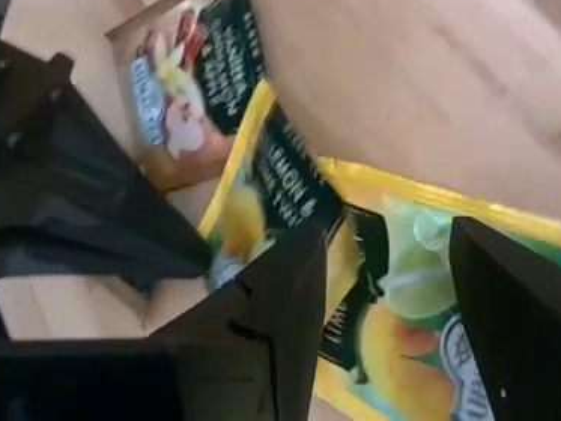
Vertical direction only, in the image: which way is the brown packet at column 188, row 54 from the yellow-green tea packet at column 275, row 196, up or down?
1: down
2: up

2

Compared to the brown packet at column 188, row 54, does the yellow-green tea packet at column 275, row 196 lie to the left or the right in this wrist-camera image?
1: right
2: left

1

